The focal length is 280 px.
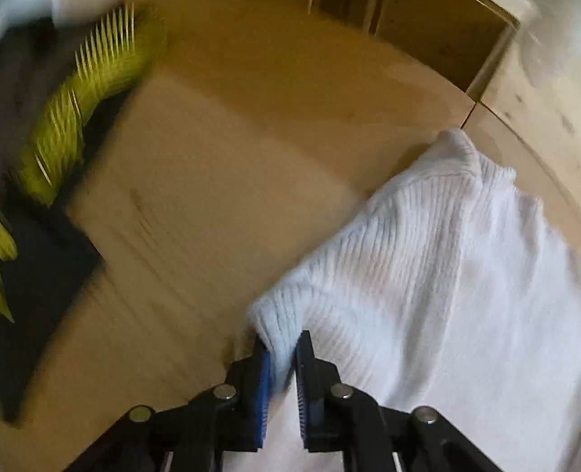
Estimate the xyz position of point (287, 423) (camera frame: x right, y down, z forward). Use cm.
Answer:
(-0.1, 9.7, 12.1)

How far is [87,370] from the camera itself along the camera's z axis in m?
0.12

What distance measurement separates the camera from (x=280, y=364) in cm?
10.5

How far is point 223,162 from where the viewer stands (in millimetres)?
165

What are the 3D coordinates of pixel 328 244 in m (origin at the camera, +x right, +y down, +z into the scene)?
(0.020, 0.004, 0.148)

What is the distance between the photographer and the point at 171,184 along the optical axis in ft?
0.53

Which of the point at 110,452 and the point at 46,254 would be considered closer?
the point at 110,452

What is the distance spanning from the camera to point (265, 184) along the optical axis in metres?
0.16

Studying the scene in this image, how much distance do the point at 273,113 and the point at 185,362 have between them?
0.537 feet

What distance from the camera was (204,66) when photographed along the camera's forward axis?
19.6 cm

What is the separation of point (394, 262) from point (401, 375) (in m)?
0.06

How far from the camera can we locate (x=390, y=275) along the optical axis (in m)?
0.14

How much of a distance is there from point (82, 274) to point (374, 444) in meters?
0.19

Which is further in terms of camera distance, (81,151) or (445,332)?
(81,151)

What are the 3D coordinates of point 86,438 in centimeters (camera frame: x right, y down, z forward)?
(-13.8, 13.2, 11.0)

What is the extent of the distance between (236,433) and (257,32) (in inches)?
11.52

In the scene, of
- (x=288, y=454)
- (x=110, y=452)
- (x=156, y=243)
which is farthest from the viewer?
(x=156, y=243)

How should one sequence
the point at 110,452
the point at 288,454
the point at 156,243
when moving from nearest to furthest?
the point at 110,452
the point at 288,454
the point at 156,243

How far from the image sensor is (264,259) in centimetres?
14.6

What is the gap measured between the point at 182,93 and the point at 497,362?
0.29 metres

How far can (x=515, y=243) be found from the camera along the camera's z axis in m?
0.15

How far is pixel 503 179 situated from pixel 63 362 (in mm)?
339
